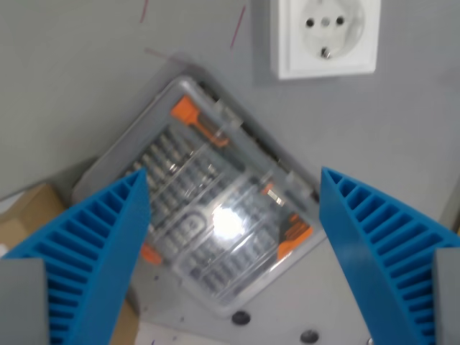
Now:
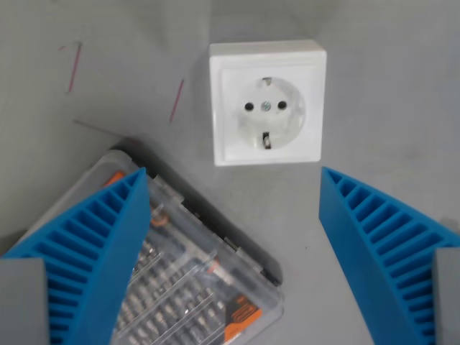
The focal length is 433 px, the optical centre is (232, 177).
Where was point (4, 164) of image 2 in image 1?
[79, 92]
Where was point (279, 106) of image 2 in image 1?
[338, 22]
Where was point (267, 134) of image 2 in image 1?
[325, 48]
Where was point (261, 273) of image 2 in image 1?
[311, 195]
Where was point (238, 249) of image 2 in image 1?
[291, 171]
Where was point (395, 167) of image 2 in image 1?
[437, 90]
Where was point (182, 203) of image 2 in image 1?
[241, 125]
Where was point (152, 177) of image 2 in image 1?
[215, 101]
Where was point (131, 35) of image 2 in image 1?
out of view
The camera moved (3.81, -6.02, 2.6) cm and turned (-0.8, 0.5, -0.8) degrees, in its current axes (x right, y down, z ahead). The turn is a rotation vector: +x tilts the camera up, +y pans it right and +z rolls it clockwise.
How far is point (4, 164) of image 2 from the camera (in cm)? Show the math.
Same point in image 1: (79, 92)
Lens distortion: small
Without the rotation = (79, 92) rotated by (0.8, -0.5, 0.8) degrees = (76, 83)
Disparity in y = 83 − 164 = -81 px
Pixels from centre = 83 − 177 = -94 px
Depth = (focal length × move down − pixels from centre × move ahead) / disparity = (433 × (-6.02) − (-94) × 2.6) / (-81) = (-2606.66 − (-244.4)) / (-81) = -2362.26 / (-81) = 29.2 cm
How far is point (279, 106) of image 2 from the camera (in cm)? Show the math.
Same point in image 1: (338, 22)
Lens distortion: small
Without the rotation = (338, 22) rotated by (0.8, -0.5, 0.8) degrees = (337, 17)
Disparity in y = 17 − 106 = -89 px
Pixels from centre = 17 − 177 = -160 px
Depth = (focal length × move down − pixels from centre × move ahead) / disparity = (433 × (-6.02) − (-160) × 2.6) / (-89) = (-2606.66 − (-416)) / (-89) = -2190.66 / (-89) = 24.6 cm
